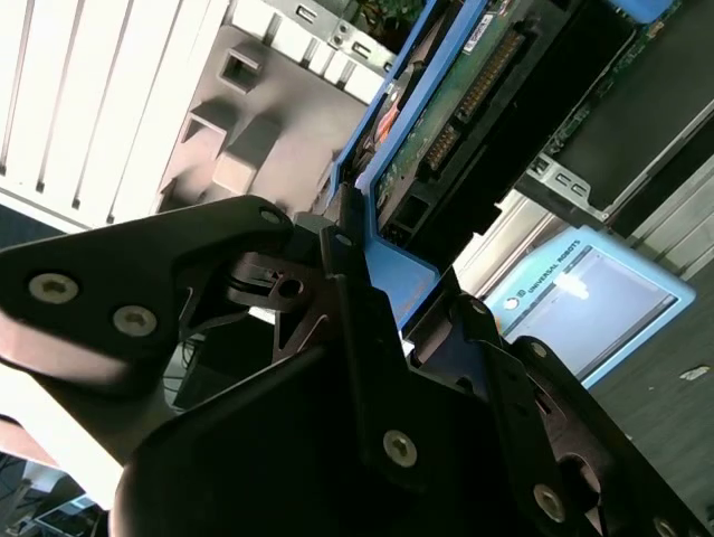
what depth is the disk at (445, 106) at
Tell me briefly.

Approximately 13.3 centimetres.

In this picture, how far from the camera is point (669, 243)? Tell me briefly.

I'd say 53.1 centimetres.

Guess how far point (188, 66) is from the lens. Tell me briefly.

I'd estimate 42.6 centimetres.

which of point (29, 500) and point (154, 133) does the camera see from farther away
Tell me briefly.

Point (29, 500) lies farther out.

